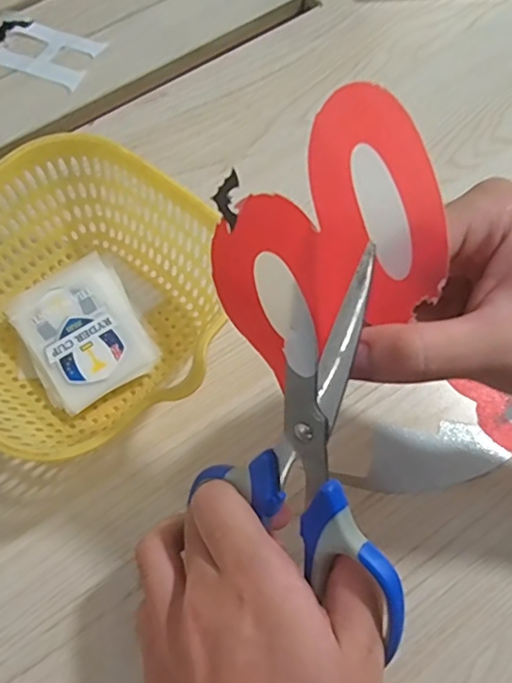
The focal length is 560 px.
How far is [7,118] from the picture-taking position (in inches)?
17.57

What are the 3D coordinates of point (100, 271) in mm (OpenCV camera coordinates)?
(-99, -44, 358)

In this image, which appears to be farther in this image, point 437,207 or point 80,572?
point 80,572

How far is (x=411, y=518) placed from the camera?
317 mm

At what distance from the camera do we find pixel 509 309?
0.202 meters

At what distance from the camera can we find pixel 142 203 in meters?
0.350

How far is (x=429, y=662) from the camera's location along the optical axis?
0.938 feet

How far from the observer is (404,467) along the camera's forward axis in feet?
1.075

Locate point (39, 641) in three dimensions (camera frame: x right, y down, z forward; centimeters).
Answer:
(-11.4, 15.7, 28.7)

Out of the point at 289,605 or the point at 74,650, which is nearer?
the point at 289,605

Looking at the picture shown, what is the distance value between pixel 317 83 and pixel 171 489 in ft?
1.091

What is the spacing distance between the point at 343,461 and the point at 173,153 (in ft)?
0.845

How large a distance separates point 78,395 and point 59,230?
4.63 inches

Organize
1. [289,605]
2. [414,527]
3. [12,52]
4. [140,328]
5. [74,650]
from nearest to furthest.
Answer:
1. [289,605]
2. [74,650]
3. [414,527]
4. [140,328]
5. [12,52]

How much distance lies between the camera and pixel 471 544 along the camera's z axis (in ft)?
1.025

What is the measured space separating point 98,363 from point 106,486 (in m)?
0.072

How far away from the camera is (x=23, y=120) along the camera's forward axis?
1.462 ft

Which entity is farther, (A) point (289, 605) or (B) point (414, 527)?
(B) point (414, 527)

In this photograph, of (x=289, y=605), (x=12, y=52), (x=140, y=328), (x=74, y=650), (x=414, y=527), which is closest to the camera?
(x=289, y=605)

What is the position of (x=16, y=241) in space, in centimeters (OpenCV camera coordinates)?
(-15.1, -6.2, 35.5)

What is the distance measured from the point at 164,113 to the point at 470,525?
1.203 feet

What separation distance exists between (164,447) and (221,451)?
0.034m

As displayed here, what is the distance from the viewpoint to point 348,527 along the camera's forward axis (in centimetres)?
21.2
